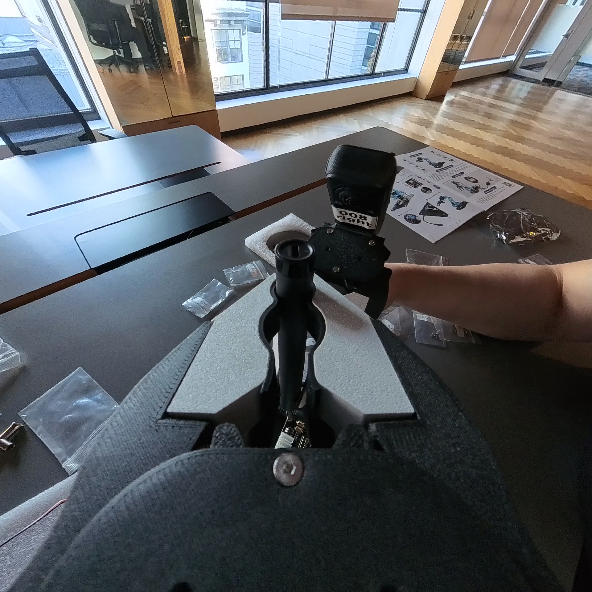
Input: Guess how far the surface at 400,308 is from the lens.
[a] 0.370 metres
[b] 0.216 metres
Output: a
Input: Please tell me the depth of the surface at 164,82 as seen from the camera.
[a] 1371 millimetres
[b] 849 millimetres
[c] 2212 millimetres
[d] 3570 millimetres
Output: c
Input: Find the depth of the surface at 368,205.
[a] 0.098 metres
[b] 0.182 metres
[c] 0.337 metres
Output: b
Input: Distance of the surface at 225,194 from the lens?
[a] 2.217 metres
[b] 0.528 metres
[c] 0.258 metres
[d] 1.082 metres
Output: b
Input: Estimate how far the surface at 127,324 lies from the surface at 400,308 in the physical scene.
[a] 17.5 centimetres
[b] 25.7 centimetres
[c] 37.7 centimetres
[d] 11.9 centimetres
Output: c
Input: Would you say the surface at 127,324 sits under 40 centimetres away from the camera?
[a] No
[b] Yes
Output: b
